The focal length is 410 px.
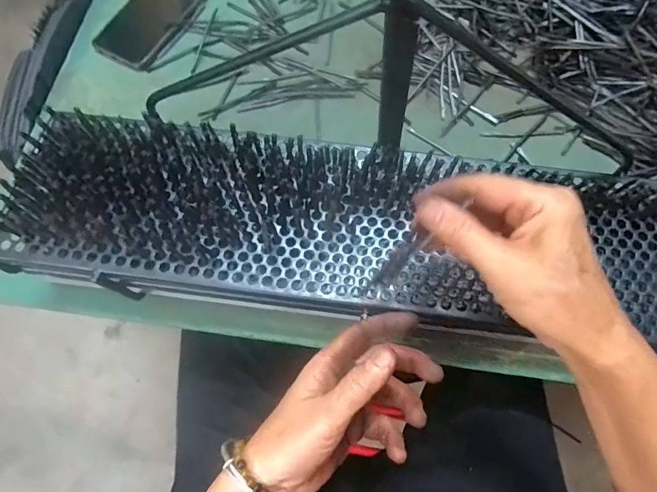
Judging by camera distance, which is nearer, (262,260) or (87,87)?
(262,260)

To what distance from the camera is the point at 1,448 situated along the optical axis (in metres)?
0.988

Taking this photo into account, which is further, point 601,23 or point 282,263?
point 601,23

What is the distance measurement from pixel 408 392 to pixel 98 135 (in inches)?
12.23

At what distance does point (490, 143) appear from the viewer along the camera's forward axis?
1.438 feet

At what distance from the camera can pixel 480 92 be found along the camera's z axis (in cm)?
46.4

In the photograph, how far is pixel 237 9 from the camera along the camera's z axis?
1.735 feet

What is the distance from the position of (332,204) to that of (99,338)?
91.7 centimetres

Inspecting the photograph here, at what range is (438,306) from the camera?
30.7 centimetres

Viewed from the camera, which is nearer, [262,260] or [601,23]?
[262,260]

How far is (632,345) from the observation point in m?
0.190

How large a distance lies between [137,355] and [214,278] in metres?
0.819

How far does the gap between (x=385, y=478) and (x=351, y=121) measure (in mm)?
374

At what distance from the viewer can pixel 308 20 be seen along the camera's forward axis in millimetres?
518

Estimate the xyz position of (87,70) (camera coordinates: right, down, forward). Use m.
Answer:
(-0.287, -0.211, 0.513)

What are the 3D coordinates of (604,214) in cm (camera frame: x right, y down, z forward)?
(23.0, -2.6, 31.7)

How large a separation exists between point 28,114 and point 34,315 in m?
0.830

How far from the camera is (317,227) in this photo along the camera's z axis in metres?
0.337

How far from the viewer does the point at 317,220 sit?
1.110 ft

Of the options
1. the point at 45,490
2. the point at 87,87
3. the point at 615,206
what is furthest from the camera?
the point at 45,490

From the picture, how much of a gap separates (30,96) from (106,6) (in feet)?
0.498

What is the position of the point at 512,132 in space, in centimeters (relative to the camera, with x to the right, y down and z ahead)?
(20.9, -12.9, 44.1)

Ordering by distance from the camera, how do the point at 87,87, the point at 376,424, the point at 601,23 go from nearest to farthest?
the point at 376,424
the point at 601,23
the point at 87,87
